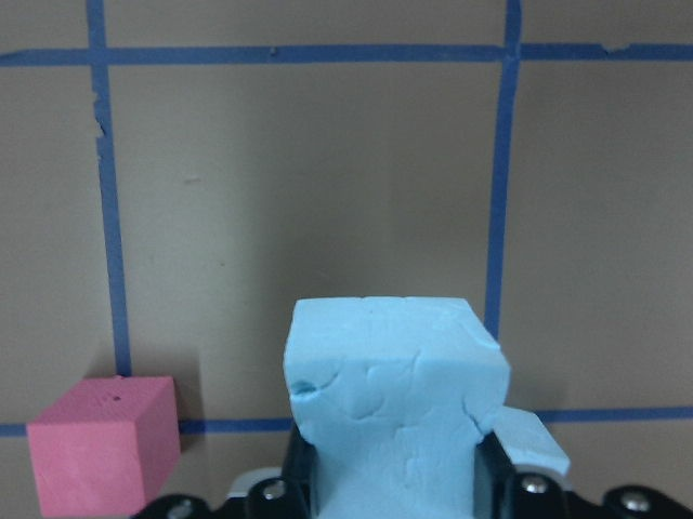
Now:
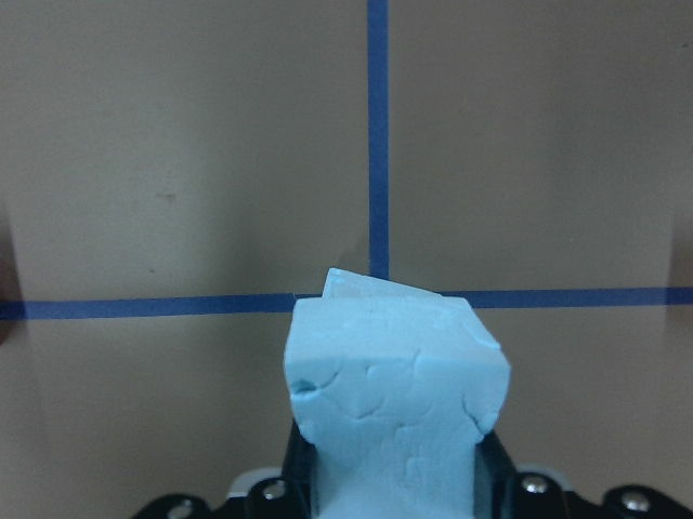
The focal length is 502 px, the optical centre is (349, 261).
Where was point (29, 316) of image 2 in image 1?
[210, 432]
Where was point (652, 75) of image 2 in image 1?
out of view
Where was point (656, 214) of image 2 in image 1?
out of view
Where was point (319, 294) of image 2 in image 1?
hidden
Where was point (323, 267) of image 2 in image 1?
hidden
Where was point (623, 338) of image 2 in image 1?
[676, 446]
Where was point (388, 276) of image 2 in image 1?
hidden
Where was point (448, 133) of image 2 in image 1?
[547, 295]
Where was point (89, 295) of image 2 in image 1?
[259, 416]
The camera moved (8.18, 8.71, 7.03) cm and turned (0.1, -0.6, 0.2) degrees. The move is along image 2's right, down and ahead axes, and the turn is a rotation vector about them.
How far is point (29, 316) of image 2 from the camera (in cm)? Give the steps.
Same point in image 1: (210, 432)
Lens distortion: small
With the camera's turn undone = (210, 432) rotated by (-0.1, 0.6, -0.2) degrees = (216, 433)
Shift in x = 216 − 29 = 187 px
Pixels from centre = 216 − 349 = -133 px
Depth = (focal length × move right − pixels from centre × move ahead) ÷ shift = (502 × 8.18 − (-133) × 7.03) ÷ 187 = (4106.36 − (-934.99)) ÷ 187 = 5041.35 ÷ 187 = 27.0 cm
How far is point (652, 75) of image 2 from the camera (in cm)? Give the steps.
Same point in image 1: out of view, so can't triangulate
Depth ≈ 25.0 cm
